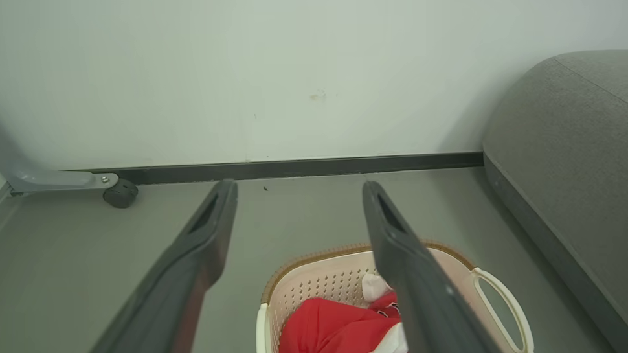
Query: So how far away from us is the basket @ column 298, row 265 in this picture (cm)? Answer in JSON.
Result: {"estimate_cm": 41.1}
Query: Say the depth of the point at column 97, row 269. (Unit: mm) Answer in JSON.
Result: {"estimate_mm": 541}
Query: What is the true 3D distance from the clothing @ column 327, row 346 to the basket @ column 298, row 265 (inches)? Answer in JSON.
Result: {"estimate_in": 4.2}
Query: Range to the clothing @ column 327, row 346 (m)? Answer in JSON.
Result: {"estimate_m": 0.394}
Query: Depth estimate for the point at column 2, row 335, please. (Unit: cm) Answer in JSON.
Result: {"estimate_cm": 44.3}
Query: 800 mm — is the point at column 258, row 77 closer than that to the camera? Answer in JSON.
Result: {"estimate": true}
